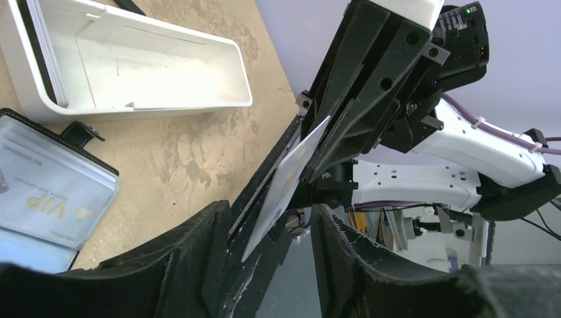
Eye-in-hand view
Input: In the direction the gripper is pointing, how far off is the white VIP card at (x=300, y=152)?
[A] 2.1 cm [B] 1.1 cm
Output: A
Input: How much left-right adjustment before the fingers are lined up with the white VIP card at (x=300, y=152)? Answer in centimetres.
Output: 1.6 cm to the right
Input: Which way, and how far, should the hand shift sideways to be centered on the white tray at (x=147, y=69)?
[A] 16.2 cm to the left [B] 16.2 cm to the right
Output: A
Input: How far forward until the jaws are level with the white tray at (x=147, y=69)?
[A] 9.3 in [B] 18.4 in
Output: A
